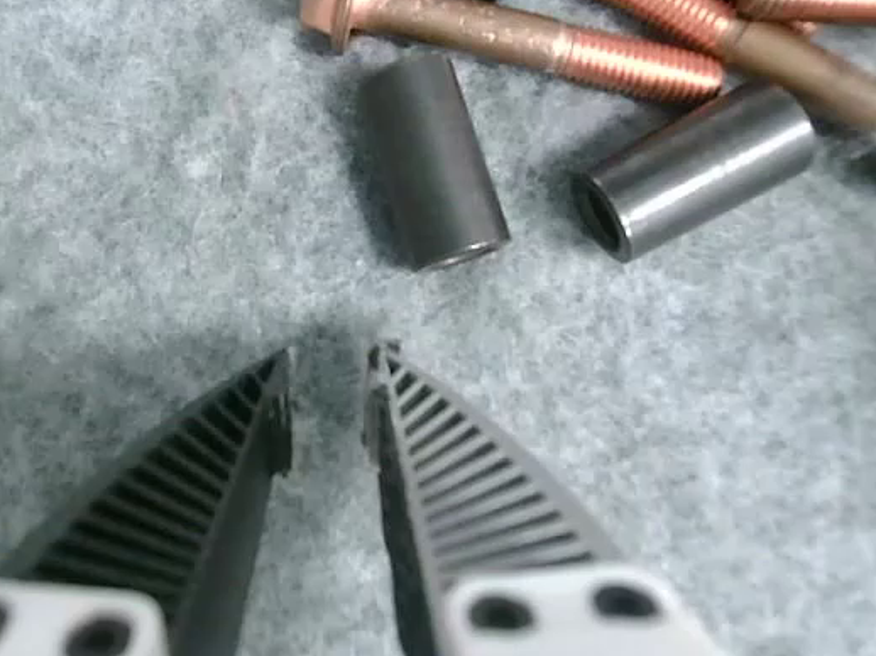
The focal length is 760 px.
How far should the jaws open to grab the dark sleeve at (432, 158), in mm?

18 millimeters

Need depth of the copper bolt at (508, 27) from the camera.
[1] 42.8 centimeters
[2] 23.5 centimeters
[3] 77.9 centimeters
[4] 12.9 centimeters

[4] 12.9 centimeters

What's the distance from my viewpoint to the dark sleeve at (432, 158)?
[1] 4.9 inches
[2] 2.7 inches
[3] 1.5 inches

[1] 4.9 inches

